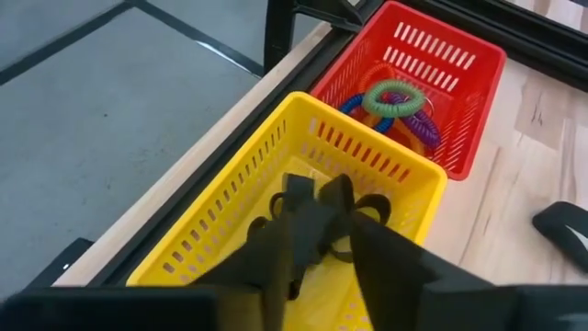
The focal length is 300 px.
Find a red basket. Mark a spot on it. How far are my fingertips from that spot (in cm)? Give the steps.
Where the fingertips would meet: at (323, 220), depth ≈ 11.0 cm
Red basket: at (446, 61), depth ≈ 27.6 cm
Ahead = object depth − fingertip depth = 27.6 − 11.0 = 16.6 cm
Right of the fingertips ≈ 13.0 cm
Down from the fingertips ≈ -11.9 cm
Distance = √(ahead² + right² + down²) = √(16.6² + 13.0² + (-11.9)²) = 24.2 cm
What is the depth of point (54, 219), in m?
0.93
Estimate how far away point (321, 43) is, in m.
0.29
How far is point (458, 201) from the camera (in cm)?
24.3
